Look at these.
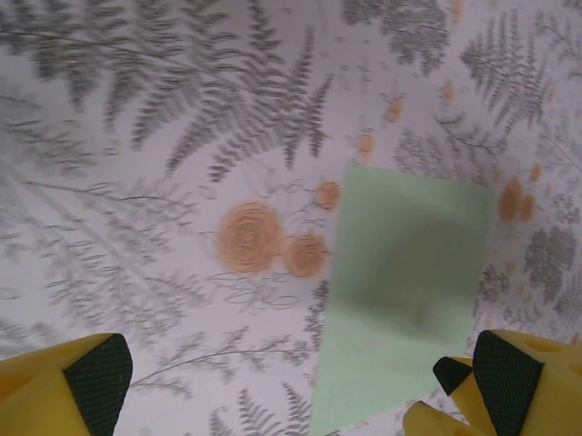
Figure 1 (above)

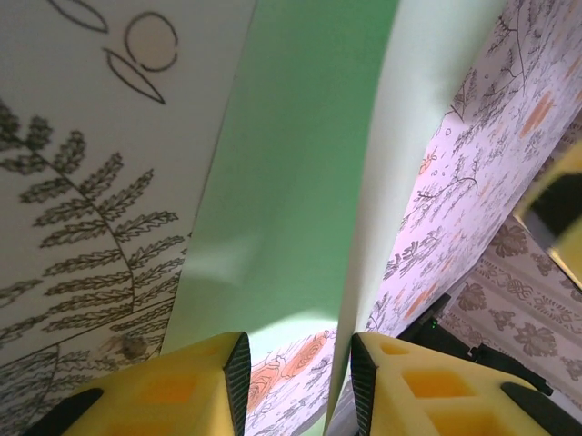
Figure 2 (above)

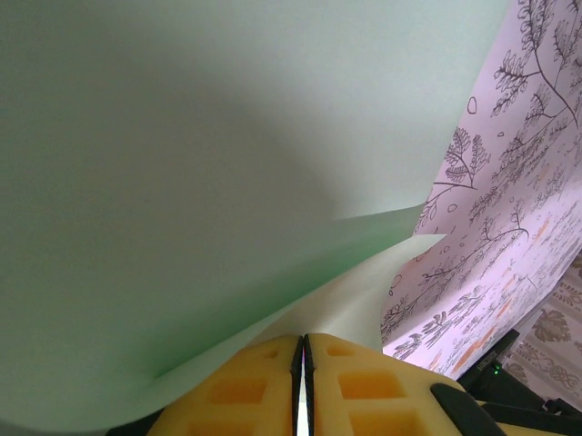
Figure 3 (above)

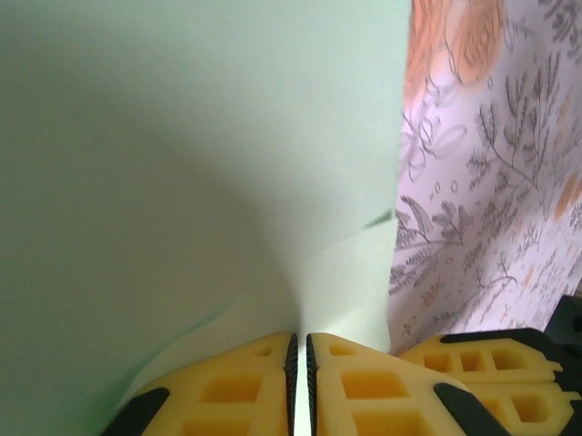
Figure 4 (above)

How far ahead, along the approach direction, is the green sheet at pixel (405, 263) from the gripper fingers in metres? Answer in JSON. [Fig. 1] {"estimate_m": 0.164}
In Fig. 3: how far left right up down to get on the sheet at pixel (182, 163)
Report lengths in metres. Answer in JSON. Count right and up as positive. {"right_m": -0.018, "up_m": 0.057}
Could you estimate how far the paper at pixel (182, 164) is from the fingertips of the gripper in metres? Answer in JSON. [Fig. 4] {"estimate_m": 0.060}
